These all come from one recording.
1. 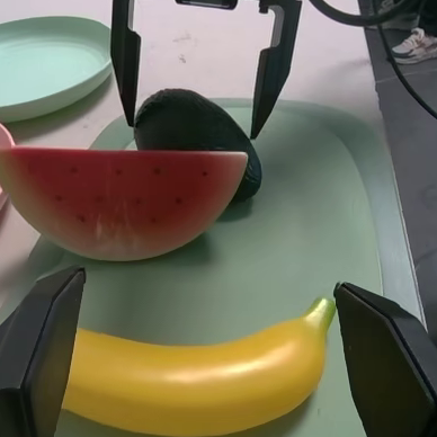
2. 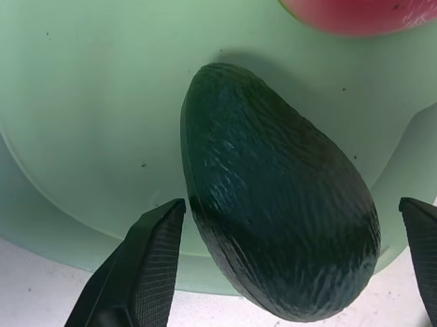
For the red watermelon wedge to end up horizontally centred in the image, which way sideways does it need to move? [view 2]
left

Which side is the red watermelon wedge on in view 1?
left

